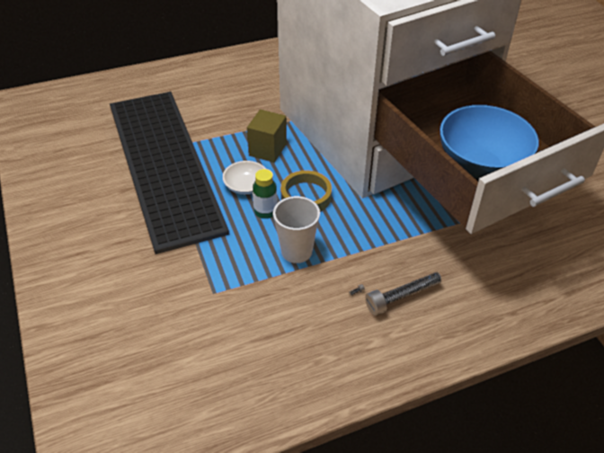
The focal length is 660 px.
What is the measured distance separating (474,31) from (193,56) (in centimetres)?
71.9

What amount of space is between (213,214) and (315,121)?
0.277 meters

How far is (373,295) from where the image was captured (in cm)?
102.3

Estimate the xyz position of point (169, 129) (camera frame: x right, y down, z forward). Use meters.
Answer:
(-0.263, -0.192, 1.330)

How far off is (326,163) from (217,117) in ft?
0.867

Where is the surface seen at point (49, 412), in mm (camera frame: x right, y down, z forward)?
(-348, 256, 931)

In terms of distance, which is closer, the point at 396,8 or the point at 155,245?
the point at 396,8

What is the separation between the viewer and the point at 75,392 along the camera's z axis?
952 mm

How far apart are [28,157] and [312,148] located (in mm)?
546

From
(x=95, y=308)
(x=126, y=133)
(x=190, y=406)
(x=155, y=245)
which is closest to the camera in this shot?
(x=190, y=406)

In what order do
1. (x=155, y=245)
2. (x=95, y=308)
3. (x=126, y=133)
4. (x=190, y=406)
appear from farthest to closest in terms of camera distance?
(x=126, y=133) → (x=155, y=245) → (x=95, y=308) → (x=190, y=406)

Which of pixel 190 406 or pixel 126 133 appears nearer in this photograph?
pixel 190 406

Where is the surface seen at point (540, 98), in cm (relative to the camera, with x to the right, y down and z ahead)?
(40.2, -21.6, 109.8)

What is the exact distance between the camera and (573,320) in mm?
1036

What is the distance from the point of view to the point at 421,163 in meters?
1.036

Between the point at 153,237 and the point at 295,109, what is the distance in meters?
0.405

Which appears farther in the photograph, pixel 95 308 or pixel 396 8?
pixel 95 308

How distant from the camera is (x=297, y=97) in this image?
1.307 meters

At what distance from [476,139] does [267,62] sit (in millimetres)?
605

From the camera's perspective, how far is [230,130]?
135.7 cm

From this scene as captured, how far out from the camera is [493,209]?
0.971m

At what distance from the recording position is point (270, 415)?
0.926 metres

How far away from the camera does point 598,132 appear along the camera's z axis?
3.235 ft
